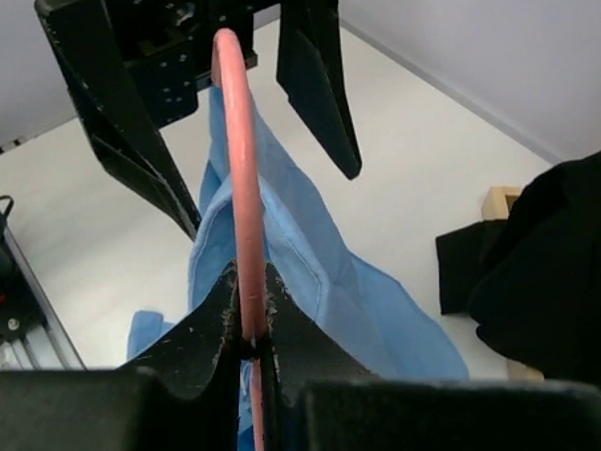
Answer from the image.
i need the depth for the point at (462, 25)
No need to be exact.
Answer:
834 mm
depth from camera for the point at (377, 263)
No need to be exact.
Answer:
707 mm
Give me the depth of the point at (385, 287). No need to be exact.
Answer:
679 mm
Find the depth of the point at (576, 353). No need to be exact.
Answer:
516 mm
